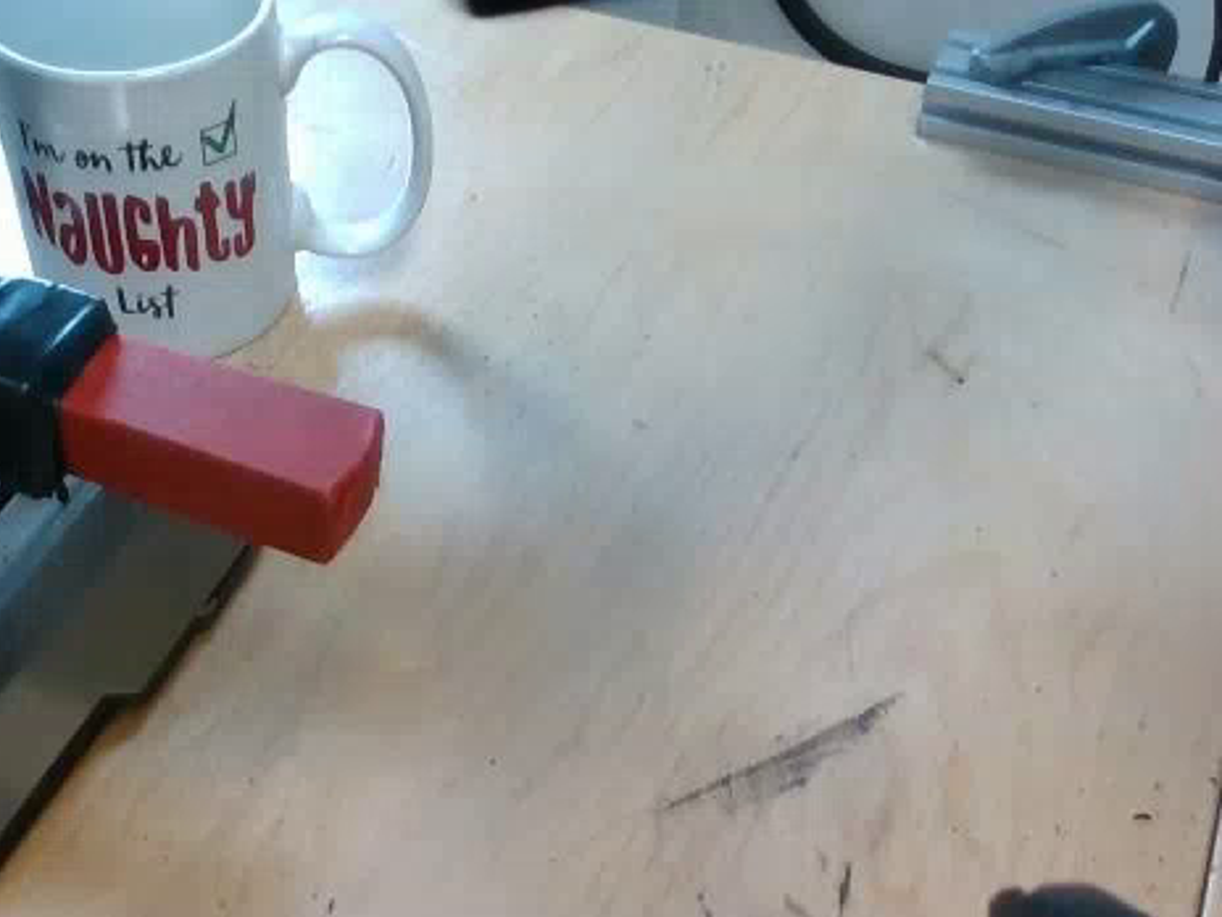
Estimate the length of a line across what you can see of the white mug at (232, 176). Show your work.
Real span ≈ 12.1 cm
Opposite edges: (14, 176), (427, 176)
Apparent span = 427 - 14 = 413 px
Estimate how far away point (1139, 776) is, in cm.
38.1
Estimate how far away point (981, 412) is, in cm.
46.4
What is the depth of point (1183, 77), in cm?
54.1
